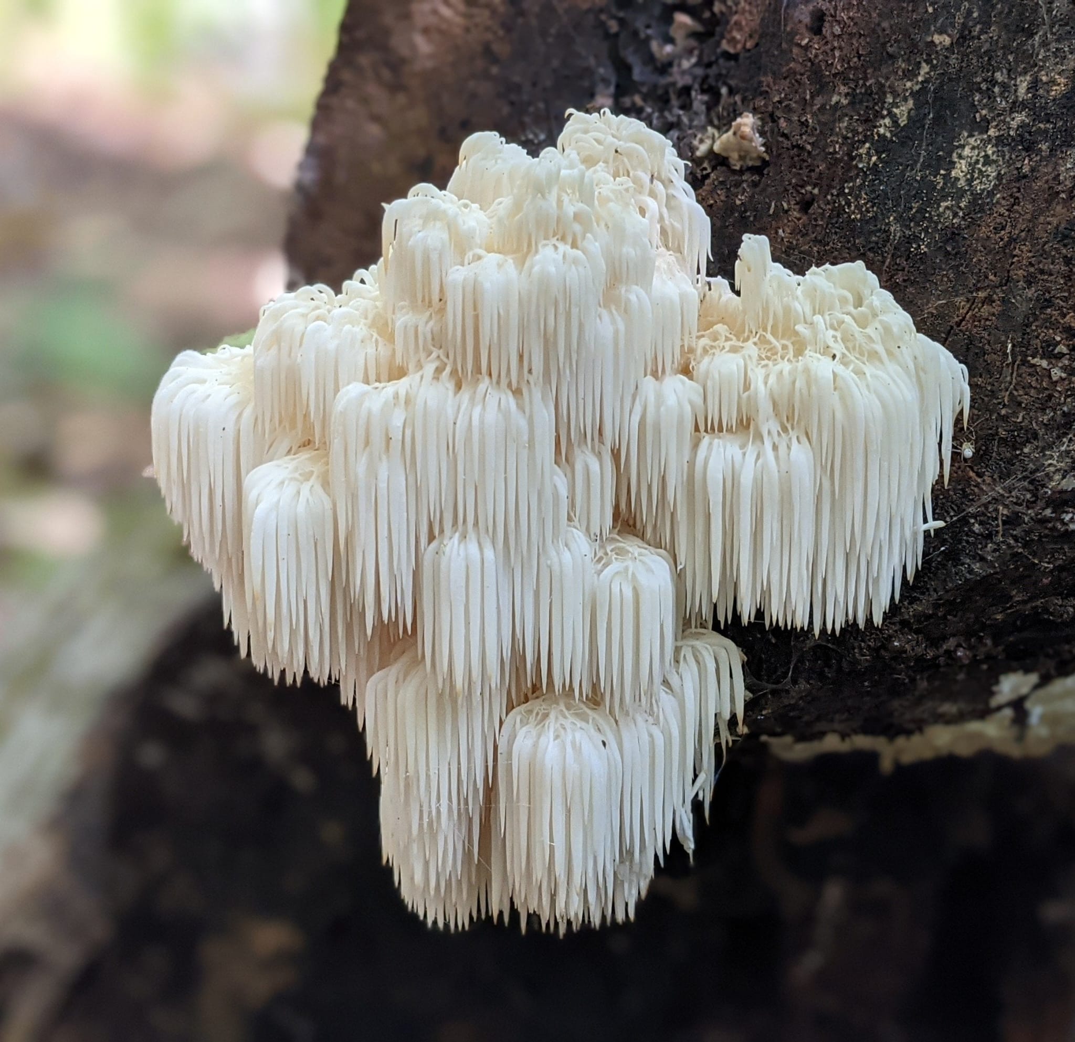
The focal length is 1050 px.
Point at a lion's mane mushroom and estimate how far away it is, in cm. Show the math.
Pixel: (552, 505)
Endpoints: (372, 756), (759, 241)
Size in pixels = √((759 - 372)² + (756 - 241)²) = 644 px
True size ≈ 15.0 cm
Depth = focal length · true size / size in pixels = 1050 · 15.0 / 644 = 24.5 cm
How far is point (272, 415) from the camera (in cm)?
24.3
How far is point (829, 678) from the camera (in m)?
0.286
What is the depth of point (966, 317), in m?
0.267
